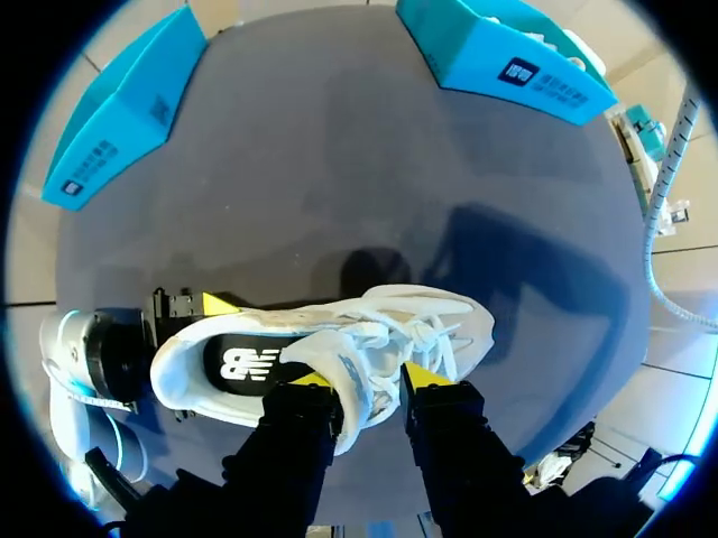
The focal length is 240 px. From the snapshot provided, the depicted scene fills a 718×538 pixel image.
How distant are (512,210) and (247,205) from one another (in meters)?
0.31

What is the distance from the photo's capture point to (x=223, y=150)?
215 millimetres

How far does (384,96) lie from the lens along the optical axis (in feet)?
0.78

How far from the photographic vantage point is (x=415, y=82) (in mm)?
243

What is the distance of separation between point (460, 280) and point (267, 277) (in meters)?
0.20

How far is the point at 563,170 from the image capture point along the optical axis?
0.27 meters

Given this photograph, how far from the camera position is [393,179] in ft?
0.78

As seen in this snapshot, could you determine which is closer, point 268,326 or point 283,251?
point 268,326

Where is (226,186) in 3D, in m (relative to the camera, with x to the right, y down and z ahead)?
(-0.168, -0.101, 0.216)

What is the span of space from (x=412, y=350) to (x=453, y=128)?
26.9cm

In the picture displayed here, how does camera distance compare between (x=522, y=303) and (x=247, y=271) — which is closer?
(x=247, y=271)

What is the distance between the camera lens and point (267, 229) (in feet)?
0.72

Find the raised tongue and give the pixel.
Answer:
(352, 392)

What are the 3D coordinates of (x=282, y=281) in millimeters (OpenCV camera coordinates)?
(-92, 6, 222)

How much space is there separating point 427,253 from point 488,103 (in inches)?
10.44

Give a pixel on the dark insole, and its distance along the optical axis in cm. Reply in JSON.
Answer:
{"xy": [252, 364], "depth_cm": 17.7}

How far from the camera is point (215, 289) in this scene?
0.699 ft

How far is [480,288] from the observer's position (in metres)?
0.24

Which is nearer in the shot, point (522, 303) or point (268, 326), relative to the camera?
point (268, 326)
